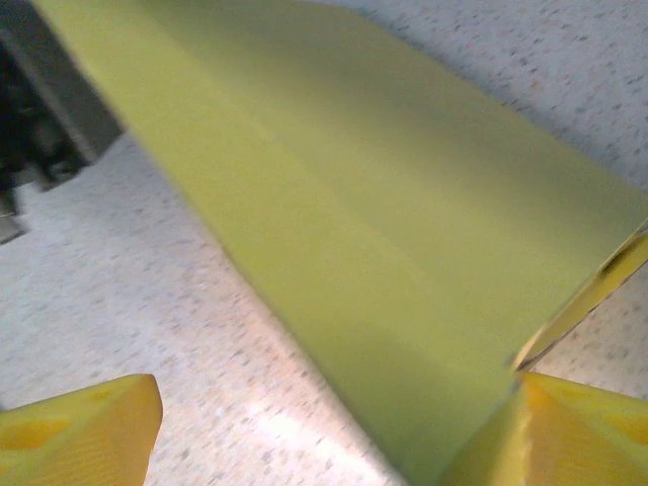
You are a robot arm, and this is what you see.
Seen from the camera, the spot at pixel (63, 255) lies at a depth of 329 mm.
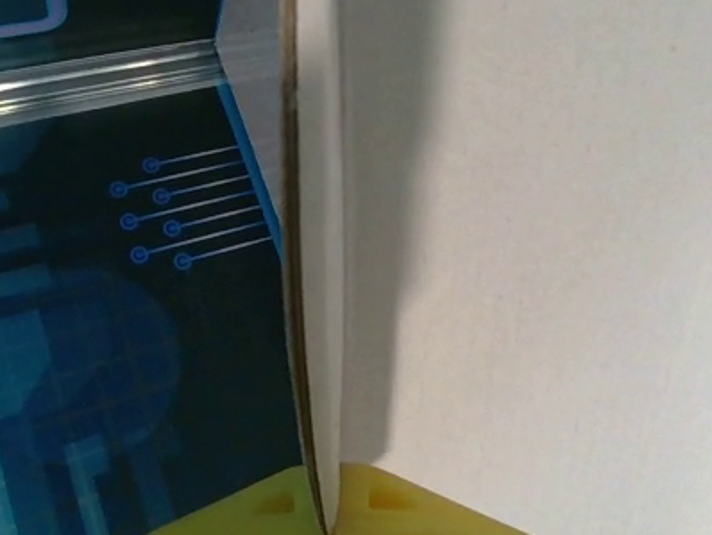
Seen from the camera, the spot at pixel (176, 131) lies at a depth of 743 mm.
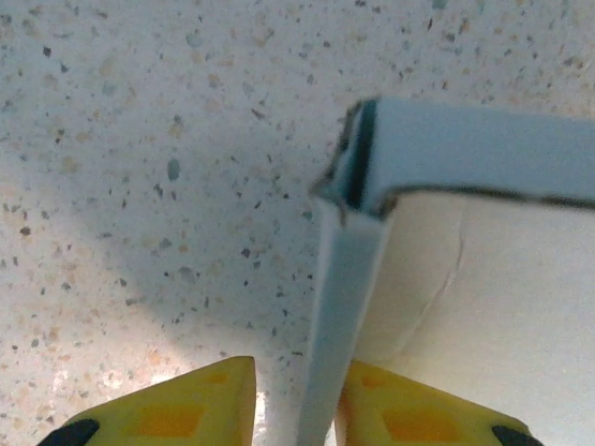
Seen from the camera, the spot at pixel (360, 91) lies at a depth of 114 mm.
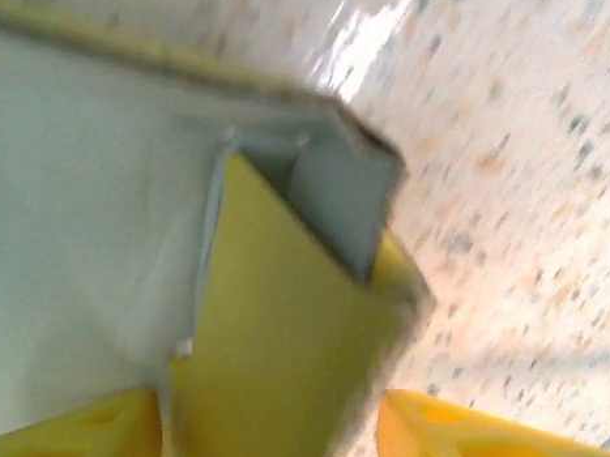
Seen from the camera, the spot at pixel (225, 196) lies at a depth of 75 mm.
